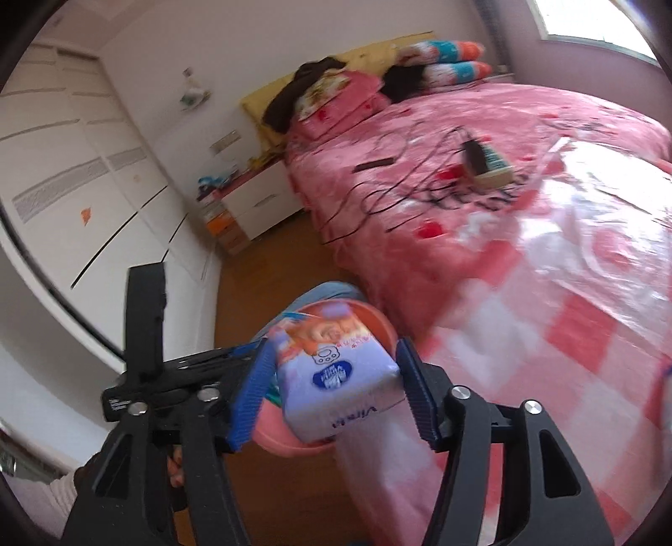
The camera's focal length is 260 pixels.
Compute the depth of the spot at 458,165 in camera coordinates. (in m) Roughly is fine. 0.57 metres.
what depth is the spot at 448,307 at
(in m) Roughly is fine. 0.18 metres.
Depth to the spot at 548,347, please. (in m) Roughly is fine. 0.13 metres.
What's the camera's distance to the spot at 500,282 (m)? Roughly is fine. 0.17 metres.
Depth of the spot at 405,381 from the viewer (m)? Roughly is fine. 0.10 metres.
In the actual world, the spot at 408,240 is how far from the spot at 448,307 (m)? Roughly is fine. 0.26 metres.
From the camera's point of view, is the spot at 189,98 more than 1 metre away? Yes.
